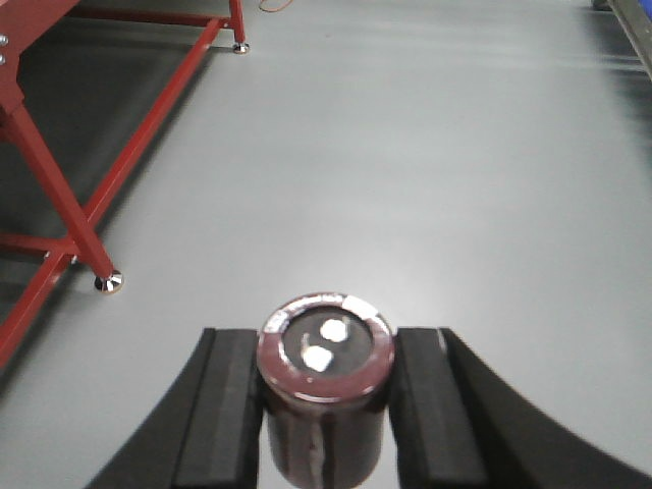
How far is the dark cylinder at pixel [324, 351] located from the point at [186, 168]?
1.76 m

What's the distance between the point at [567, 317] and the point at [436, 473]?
1.40 m

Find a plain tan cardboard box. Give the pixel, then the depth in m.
This photo doesn't show any plain tan cardboard box.

